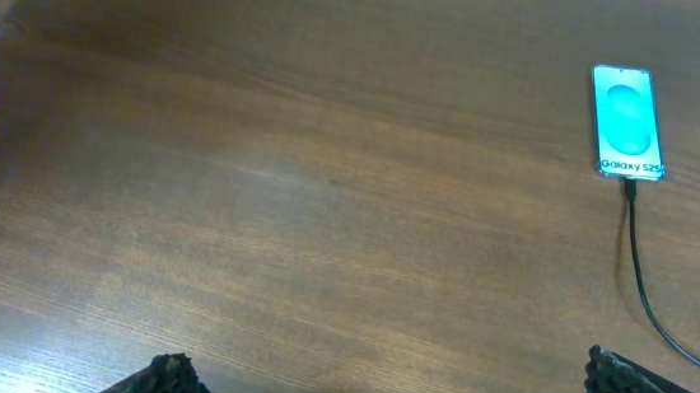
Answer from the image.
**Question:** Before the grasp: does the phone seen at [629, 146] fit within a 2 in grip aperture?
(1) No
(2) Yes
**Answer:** (1)

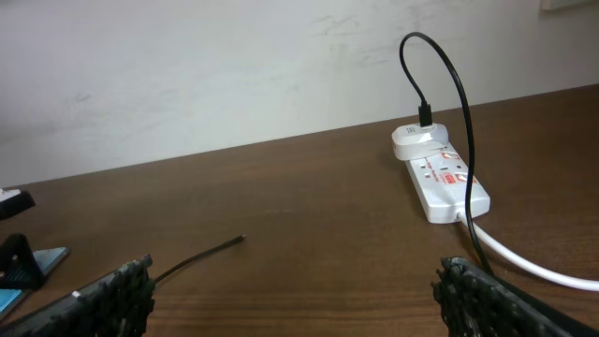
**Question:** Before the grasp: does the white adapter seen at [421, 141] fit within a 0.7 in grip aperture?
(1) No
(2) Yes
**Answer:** (1)

